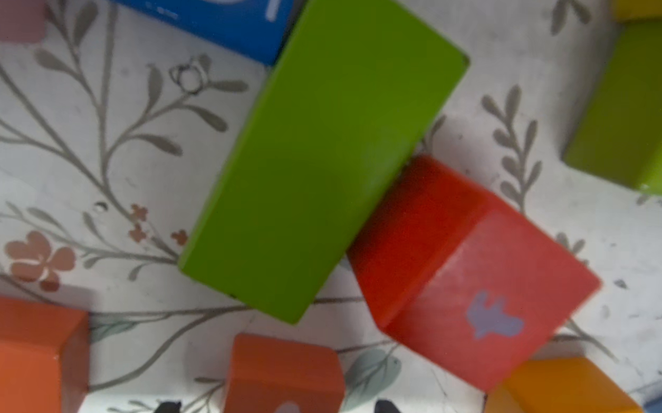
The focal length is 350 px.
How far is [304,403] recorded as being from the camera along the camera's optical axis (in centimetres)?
8.2

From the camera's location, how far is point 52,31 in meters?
0.06

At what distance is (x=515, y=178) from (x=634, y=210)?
0.03 metres

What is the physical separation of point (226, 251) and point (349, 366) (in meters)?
0.05

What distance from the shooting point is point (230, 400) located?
7.9 cm

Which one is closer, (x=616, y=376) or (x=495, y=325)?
(x=495, y=325)

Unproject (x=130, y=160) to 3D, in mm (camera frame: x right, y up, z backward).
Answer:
(-44, 9, -72)

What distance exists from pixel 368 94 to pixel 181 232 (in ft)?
0.16

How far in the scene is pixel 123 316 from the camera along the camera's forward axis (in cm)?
8.3

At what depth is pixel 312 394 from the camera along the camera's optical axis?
0.08 meters

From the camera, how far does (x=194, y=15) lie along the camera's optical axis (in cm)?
5.6

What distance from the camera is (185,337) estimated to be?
8.7 centimetres

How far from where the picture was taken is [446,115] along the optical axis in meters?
0.08

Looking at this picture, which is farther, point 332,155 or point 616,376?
point 616,376

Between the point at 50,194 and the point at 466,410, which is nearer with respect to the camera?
the point at 50,194

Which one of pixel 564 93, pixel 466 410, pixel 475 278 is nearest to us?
pixel 475 278

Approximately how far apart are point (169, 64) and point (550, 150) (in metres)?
0.08

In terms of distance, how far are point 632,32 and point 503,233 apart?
48 millimetres

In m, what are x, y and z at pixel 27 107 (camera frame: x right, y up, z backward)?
(-0.062, 0.019, -0.066)

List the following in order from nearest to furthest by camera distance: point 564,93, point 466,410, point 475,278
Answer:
point 475,278 → point 564,93 → point 466,410

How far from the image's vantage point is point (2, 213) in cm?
7.1

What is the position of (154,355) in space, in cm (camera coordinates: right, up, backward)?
(-4.7, -3.7, -8.8)

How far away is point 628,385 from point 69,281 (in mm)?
157
